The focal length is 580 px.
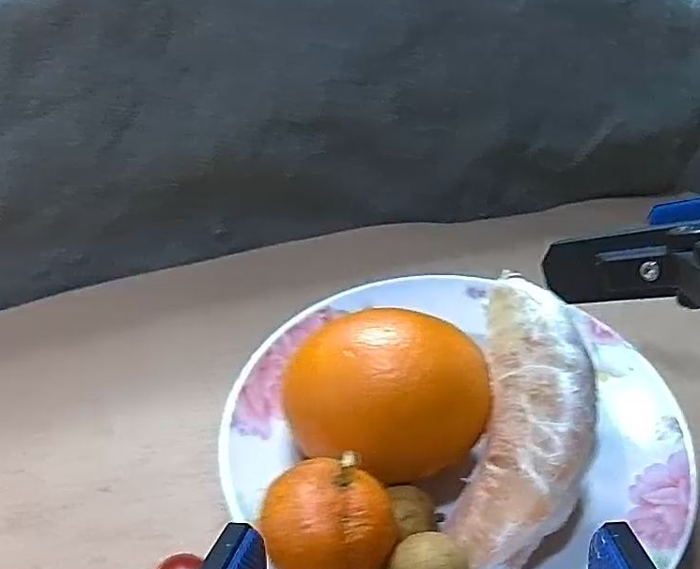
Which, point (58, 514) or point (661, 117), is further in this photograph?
point (661, 117)

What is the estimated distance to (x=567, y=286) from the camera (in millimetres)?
159

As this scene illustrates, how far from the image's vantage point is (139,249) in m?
0.319

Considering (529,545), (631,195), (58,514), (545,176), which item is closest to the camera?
(529,545)

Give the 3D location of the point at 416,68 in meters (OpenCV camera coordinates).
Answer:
(0.034, -0.123, 0.311)

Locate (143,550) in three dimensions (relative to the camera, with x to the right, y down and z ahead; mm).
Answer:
(-80, 94, 188)

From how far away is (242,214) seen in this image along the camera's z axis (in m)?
0.331

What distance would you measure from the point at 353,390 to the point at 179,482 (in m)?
0.087

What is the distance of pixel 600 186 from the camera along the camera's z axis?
408 millimetres

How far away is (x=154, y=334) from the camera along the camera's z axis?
0.931 feet

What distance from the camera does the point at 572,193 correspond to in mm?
405

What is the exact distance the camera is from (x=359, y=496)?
0.509 feet

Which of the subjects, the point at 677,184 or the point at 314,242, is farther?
the point at 677,184

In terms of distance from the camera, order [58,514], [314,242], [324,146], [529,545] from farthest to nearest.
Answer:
1. [314,242]
2. [324,146]
3. [58,514]
4. [529,545]

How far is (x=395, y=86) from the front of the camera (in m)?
0.314

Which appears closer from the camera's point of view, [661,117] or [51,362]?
[51,362]

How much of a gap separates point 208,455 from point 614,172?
1.139 ft

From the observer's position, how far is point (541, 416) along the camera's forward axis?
0.170 metres

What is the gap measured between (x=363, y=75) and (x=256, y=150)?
7.0 cm

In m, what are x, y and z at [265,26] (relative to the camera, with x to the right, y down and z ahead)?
(-0.045, -0.131, 0.271)

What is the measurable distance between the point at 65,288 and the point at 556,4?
0.333 metres

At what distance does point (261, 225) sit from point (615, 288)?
0.234 m
